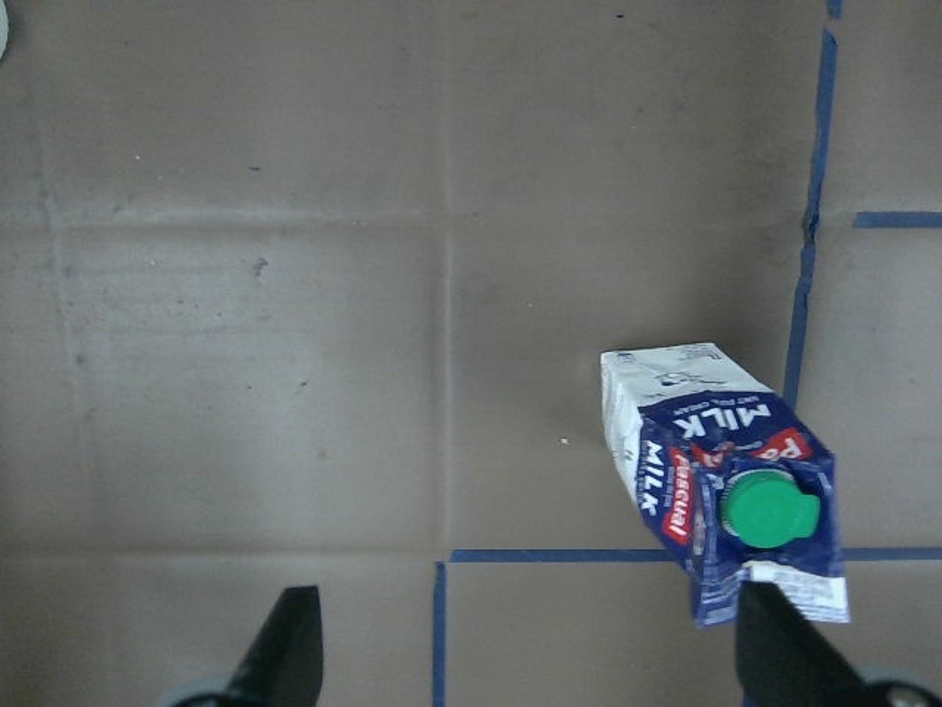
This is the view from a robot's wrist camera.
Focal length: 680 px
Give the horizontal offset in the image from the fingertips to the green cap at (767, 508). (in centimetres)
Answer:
11 centimetres right
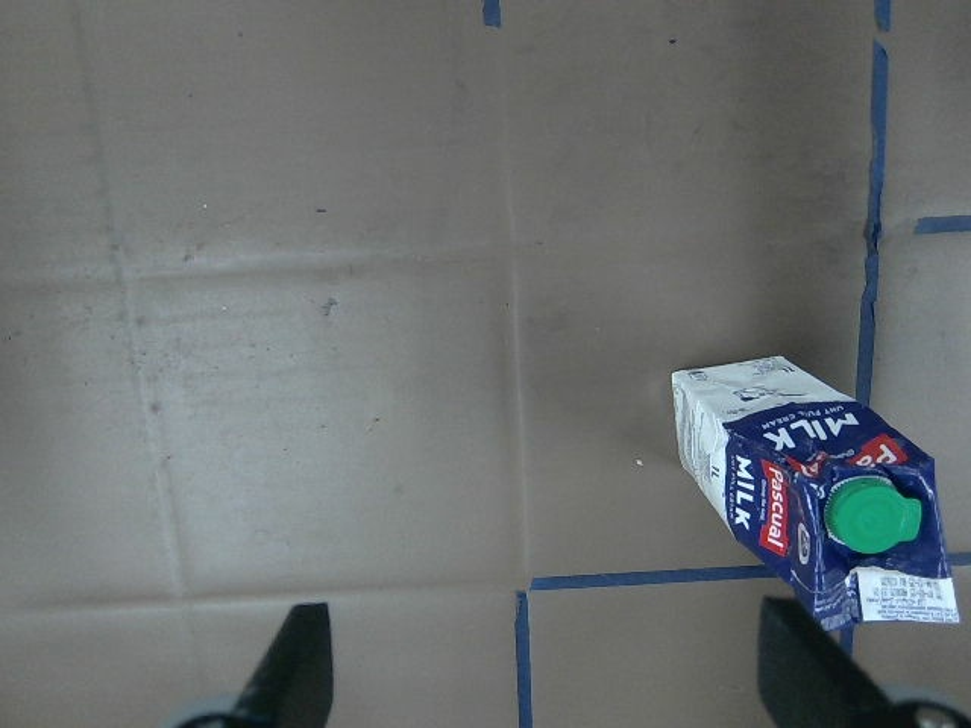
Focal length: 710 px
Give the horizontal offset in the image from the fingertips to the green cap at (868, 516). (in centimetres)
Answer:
14 centimetres right
